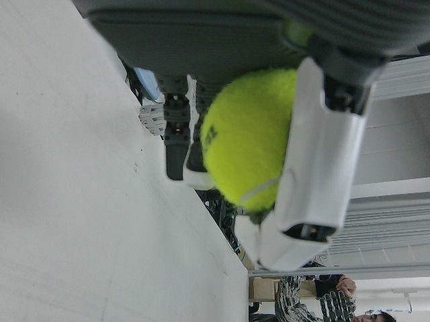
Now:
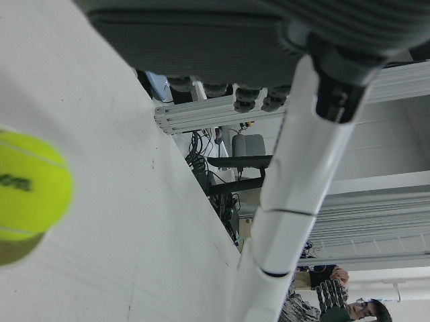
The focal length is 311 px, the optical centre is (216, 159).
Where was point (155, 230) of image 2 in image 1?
[136, 239]
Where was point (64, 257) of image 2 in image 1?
[11, 273]
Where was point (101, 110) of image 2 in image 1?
[70, 106]
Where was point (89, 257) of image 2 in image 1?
[47, 272]
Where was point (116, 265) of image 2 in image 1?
[84, 280]
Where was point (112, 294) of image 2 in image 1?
[77, 313]
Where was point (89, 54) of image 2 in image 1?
[57, 45]
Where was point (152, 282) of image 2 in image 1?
[131, 296]
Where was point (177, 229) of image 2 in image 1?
[165, 237]
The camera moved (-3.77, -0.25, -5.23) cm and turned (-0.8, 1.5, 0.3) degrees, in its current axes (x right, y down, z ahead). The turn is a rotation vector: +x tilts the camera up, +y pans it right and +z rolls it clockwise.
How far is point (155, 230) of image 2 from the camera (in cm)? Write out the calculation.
Same point in image 1: (136, 239)
Lens distortion: small
Without the rotation = (136, 239) rotated by (0.8, -1.5, -0.3) degrees = (128, 235)
Shift in x = 128 − 155 = -27 px
Pixels from centre = 128 − 216 = -88 px
Depth = (focal length × move right − pixels from centre × move ahead) ÷ shift = (311 × (-3.77) − (-88) × (-5.23)) ÷ (-27) = (-1172.47 − 460.24) ÷ (-27) = -1632.71 ÷ (-27) = 60.5 cm
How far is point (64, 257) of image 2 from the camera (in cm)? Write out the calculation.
Same point in image 1: (11, 273)
Lens distortion: small
Without the rotation = (11, 273) rotated by (0.8, -1.5, -0.3) degrees = (1, 271)
Shift in x = 1 − 64 = -63 px
Pixels from centre = 1 − 216 = -215 px
Depth = (focal length × move right − pixels from centre × move ahead) ÷ shift = (311 × (-3.77) − (-215) × (-5.23)) ÷ (-63) = (-1172.47 − 1124.45) ÷ (-63) = -2296.92 ÷ (-63) = 36.5 cm
